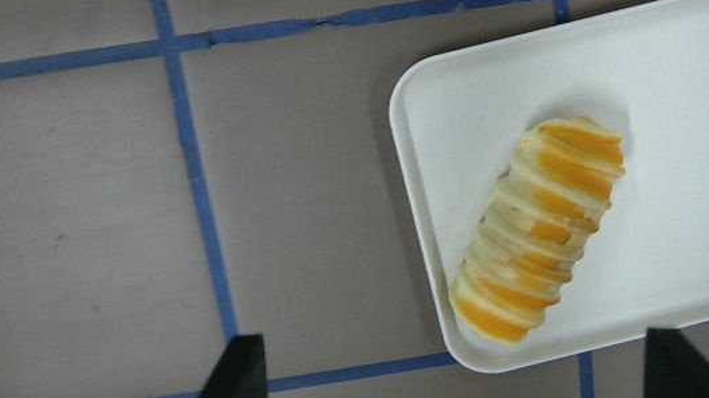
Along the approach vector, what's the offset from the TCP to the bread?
19.9 cm

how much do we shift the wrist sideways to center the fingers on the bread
right by 7.1 cm

